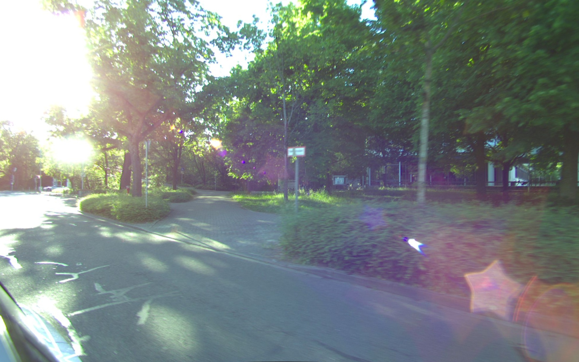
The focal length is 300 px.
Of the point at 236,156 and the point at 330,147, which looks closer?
the point at 330,147

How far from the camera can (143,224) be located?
10.9 m

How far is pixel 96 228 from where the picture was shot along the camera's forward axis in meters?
10.1

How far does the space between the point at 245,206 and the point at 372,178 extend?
3928 centimetres

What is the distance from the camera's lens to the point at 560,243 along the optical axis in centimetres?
352

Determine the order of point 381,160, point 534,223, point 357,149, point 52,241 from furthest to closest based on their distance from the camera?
1. point 381,160
2. point 357,149
3. point 52,241
4. point 534,223

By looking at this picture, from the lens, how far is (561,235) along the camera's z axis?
377 centimetres

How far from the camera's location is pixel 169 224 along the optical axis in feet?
34.7

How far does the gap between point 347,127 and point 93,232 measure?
15.4 meters

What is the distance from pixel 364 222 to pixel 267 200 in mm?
15499

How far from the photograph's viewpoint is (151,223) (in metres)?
10.9

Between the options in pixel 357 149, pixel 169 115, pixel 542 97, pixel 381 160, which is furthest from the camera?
pixel 381 160

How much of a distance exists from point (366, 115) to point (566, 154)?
1152cm

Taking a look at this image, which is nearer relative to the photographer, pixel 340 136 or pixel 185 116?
pixel 185 116

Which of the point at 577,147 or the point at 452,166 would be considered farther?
the point at 452,166

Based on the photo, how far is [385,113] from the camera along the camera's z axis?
51.2ft

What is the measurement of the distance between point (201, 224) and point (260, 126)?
11.2 m

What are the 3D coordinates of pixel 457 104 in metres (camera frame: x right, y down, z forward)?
(6.74, -2.87, 11.80)

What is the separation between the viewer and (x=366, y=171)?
2072 centimetres

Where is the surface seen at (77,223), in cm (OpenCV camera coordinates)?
(-802, 162, 1162)

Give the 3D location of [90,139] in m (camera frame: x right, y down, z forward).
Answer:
(-20.55, -4.13, 31.81)

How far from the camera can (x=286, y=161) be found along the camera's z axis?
16.8 meters

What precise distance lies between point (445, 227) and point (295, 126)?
1613 cm
